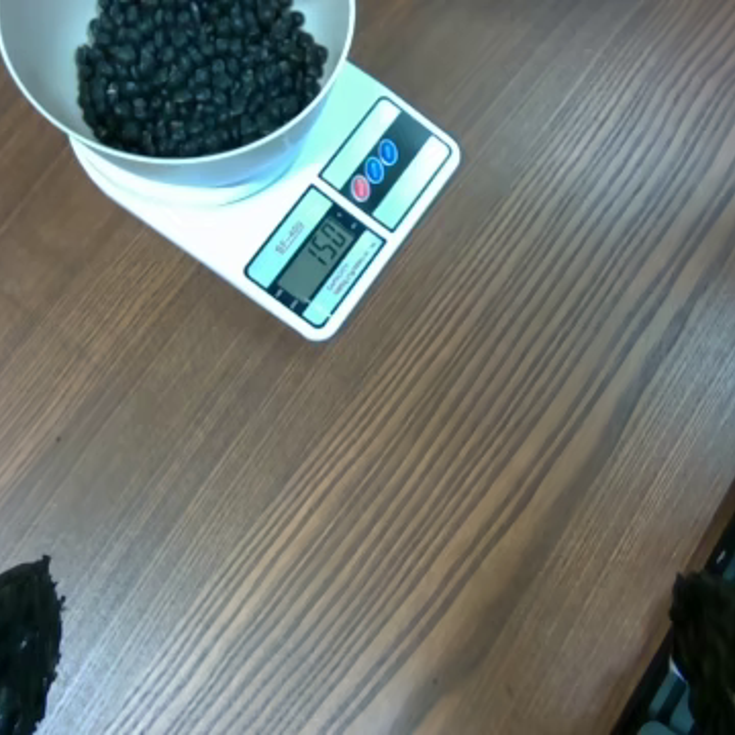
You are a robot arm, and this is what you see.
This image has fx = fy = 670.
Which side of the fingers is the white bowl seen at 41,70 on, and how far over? 6.6 in to the left.
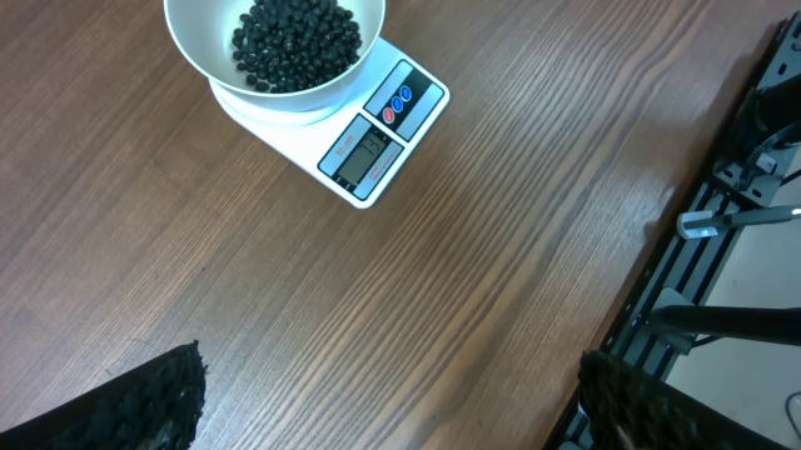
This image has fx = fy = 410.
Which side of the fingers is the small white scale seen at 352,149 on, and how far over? 1.8 in to the left.
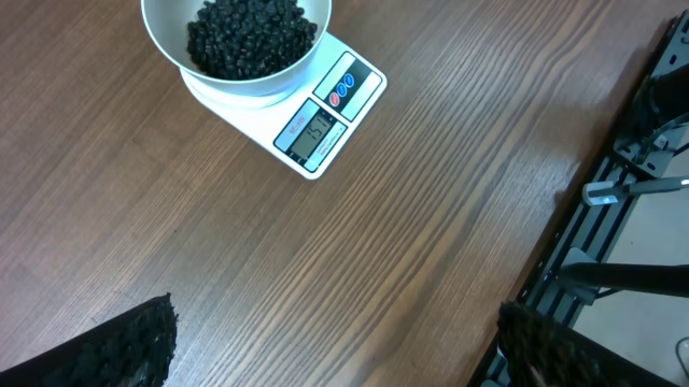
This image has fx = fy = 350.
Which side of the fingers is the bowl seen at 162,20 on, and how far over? 6.7 in to the left.
